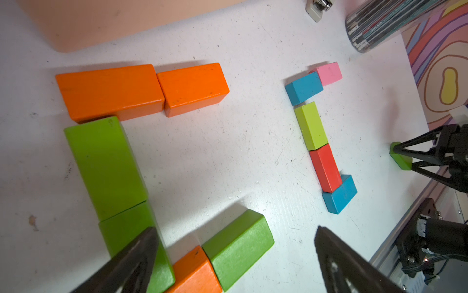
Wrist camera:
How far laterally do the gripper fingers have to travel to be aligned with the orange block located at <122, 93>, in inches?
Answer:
That's 3.1 in to the left.
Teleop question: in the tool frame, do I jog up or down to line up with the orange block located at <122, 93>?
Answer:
The gripper should go up.
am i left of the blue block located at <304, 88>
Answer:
Yes
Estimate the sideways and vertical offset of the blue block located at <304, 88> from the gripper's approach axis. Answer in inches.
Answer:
The alignment correction needed for the blue block located at <304, 88> in the tool frame is 3.8 in to the right and 2.0 in up.
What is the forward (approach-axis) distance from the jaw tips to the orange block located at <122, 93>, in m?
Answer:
It's 0.057 m.
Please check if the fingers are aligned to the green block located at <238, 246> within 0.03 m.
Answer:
No
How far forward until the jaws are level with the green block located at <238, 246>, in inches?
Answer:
Estimated 1.0 in.
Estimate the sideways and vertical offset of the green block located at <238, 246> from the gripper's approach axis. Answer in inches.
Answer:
Move the gripper 0.1 in to the right and 1.9 in down.
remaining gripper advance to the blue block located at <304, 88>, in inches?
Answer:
Approx. 6.8 in.
